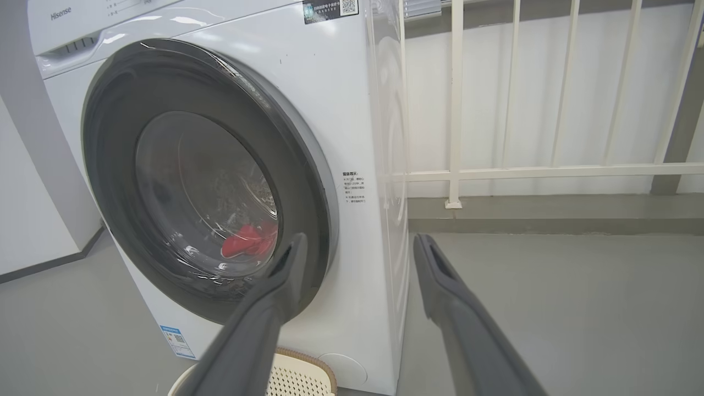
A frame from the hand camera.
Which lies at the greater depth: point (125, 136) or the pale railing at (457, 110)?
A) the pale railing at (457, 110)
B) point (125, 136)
A)

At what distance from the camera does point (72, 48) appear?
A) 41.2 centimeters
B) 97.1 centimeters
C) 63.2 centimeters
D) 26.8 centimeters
A)

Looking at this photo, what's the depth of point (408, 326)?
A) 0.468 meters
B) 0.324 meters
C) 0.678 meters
C)

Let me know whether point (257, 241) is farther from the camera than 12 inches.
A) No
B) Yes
B)

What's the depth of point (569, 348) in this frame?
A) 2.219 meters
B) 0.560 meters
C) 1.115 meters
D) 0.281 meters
B)

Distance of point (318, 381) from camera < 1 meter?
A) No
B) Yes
B)

